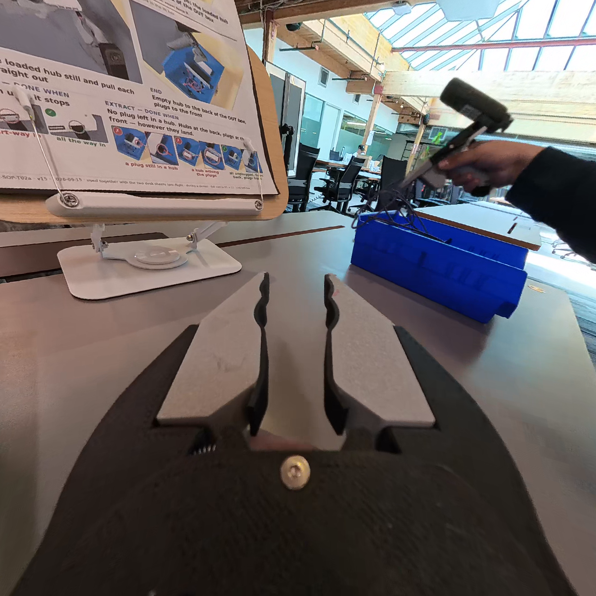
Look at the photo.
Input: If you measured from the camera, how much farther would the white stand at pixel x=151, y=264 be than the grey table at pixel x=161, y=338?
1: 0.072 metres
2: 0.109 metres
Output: 2
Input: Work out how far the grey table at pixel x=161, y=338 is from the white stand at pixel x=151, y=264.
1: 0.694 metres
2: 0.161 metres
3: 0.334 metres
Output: 2
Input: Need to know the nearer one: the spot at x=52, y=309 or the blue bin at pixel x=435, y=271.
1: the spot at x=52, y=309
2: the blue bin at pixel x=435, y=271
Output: 1
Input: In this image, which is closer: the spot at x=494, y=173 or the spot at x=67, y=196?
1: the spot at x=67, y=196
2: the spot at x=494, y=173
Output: 1
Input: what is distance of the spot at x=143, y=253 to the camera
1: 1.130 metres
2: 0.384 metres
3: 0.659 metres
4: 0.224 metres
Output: 2
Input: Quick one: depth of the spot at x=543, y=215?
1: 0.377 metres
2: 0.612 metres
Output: 1
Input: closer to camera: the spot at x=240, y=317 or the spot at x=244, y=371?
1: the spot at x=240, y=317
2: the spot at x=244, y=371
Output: 2
